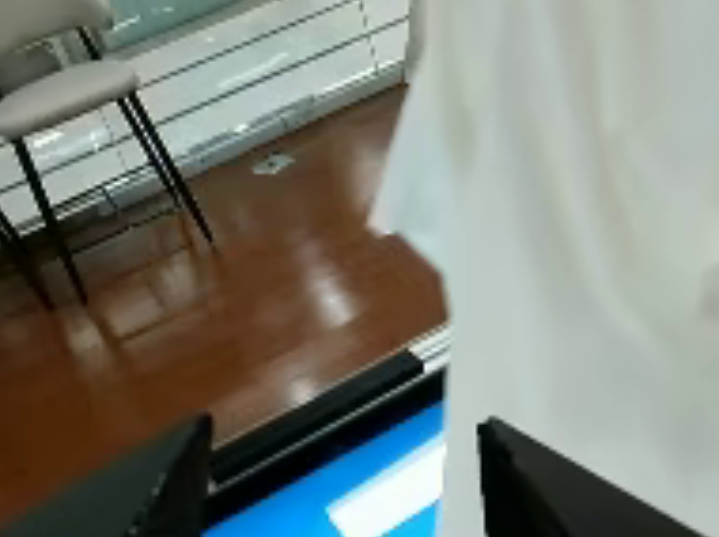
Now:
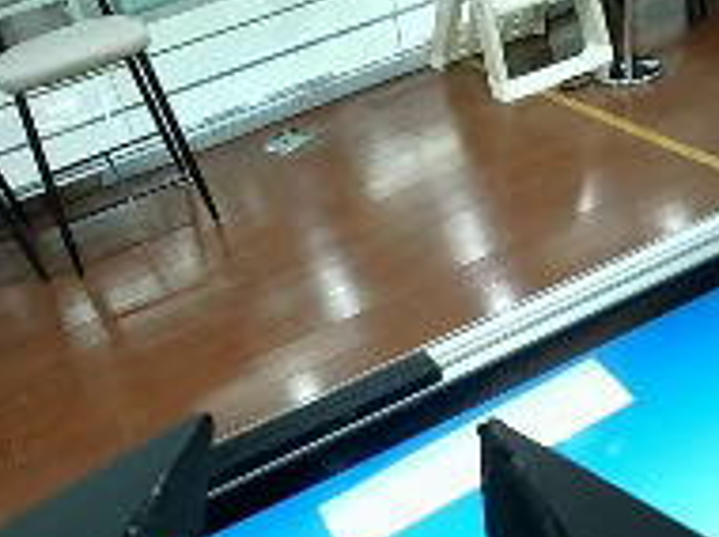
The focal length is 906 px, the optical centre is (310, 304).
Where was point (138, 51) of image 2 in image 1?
[126, 92]
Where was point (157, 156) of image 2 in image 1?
[149, 186]
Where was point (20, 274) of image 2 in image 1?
[27, 305]
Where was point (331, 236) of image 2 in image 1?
[320, 251]
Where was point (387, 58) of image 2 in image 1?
[365, 77]
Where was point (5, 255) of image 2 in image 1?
[12, 289]
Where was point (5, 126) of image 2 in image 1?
[3, 165]
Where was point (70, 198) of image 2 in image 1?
[70, 231]
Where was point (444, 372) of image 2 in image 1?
[425, 366]
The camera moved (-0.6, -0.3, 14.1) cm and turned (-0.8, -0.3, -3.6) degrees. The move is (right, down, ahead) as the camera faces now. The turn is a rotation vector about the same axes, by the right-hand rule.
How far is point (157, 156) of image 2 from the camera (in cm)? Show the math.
Same point in image 1: (149, 186)
Lens distortion: small
Without the rotation = (149, 186) rotated by (0.8, 0.3, 3.6) degrees = (162, 163)
Shift in y = 163 - 156 = 7 px, too small to triangulate
Depth by eye: about 318.6 cm
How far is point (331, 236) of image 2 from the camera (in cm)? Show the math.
Same point in image 1: (320, 251)
Lens distortion: small
Without the rotation = (320, 251) rotated by (0.8, 0.3, 3.6) degrees = (328, 239)
Shift in x = 328 - 331 = -3 px, too small to triangulate
Depth by eye: about 257.1 cm
